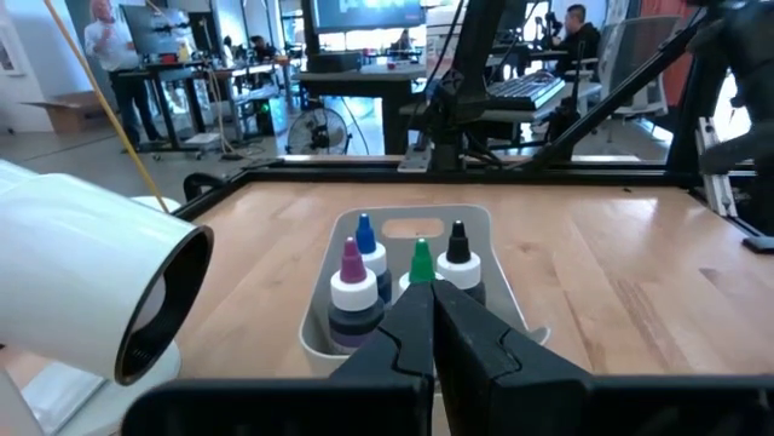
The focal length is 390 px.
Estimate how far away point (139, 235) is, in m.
0.230
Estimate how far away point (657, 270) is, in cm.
40.3
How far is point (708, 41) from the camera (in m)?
0.334
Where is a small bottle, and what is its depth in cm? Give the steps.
Pixel: (356, 309)
Opposite edges: (331, 294), (379, 298)
Size in the image = √((379 − 331)² + (298 − 294)²) = 48 px
Real size ≈ 2.8 cm
Depth = focal length × real size / size in the image = 390 × 2.8 / 48 = 22.8 cm
